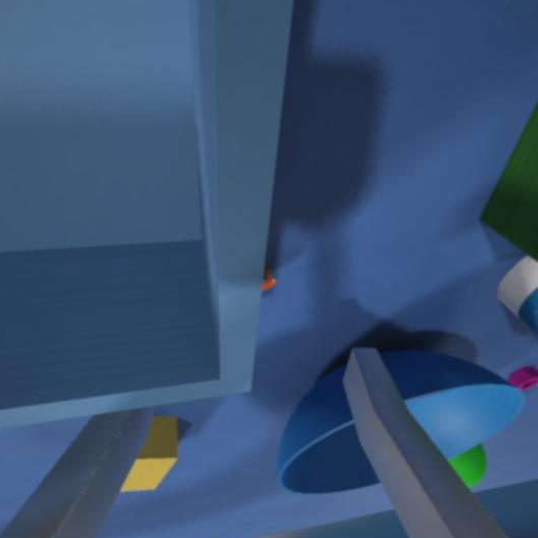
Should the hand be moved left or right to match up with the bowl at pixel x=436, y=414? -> right
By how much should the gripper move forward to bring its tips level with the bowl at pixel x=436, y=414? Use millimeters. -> about 54 mm
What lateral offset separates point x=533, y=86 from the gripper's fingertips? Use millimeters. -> right: 89 mm
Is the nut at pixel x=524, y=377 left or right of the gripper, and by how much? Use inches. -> right: 8.6 in
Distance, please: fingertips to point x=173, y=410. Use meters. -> about 0.109 m
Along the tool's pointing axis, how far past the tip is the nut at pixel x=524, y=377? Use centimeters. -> about 8.6 cm
